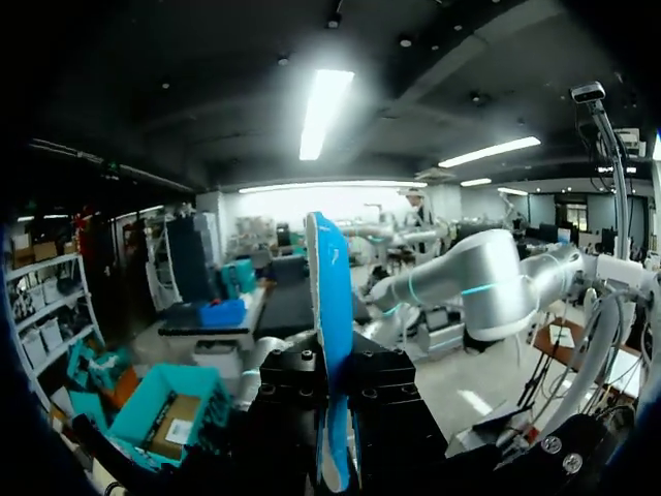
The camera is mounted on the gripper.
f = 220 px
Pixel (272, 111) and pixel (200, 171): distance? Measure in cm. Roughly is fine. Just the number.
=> 267
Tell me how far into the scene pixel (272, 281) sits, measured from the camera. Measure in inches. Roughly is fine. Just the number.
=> 91
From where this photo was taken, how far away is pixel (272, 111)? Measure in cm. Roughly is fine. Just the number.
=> 251
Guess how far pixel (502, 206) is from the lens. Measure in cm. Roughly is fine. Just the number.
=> 488
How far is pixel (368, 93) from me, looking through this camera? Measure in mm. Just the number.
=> 2089
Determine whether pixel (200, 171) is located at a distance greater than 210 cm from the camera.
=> yes
